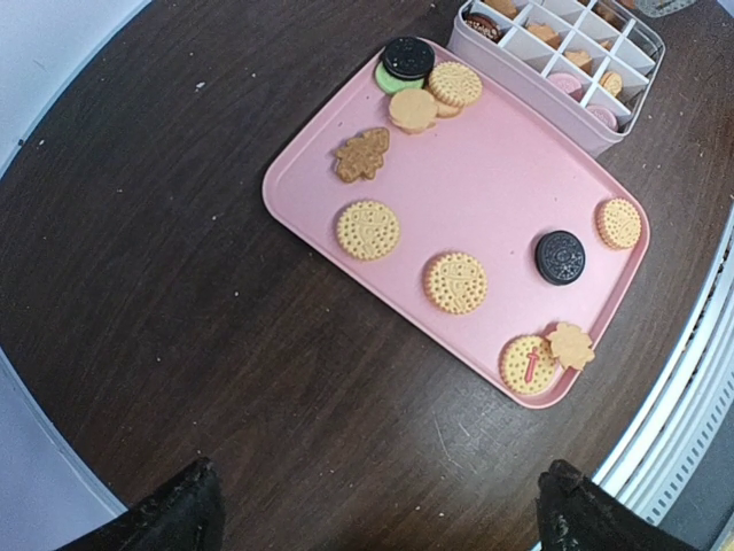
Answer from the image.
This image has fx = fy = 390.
Depth reading at the point at (588, 364)?
A. 17.6 centimetres
B. 30.3 centimetres
-> B.
distance camera the point at (352, 535)
A. 45.1 centimetres
B. 11.3 centimetres
C. 28.4 centimetres
D. 17.9 centimetres
-> C.
What distance separates the point at (588, 364) from the point at (489, 308)?
A. 11.0 centimetres
B. 18.6 centimetres
C. 3.9 centimetres
D. 6.5 centimetres
-> A.
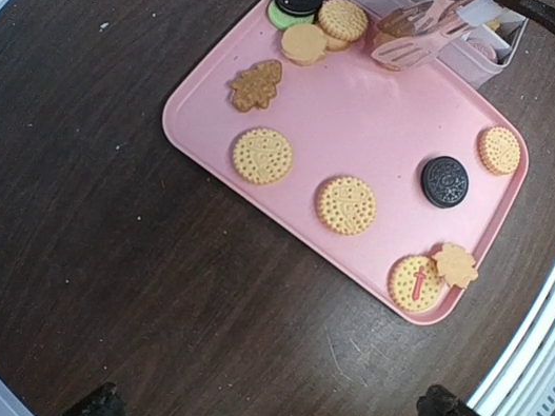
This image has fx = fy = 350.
Depth reading at the point at (317, 32)?
A. 125.8 centimetres
B. 60.8 centimetres
C. 29.3 centimetres
-> C.
distance camera the point at (13, 344)
A. 56.4 centimetres
B. 118.2 centimetres
C. 247.7 centimetres
D. 26.9 centimetres
-> D.
What distance separates the point at (201, 274) from the point at (443, 217)?
A. 21.8 centimetres
B. 10.6 centimetres
-> A.
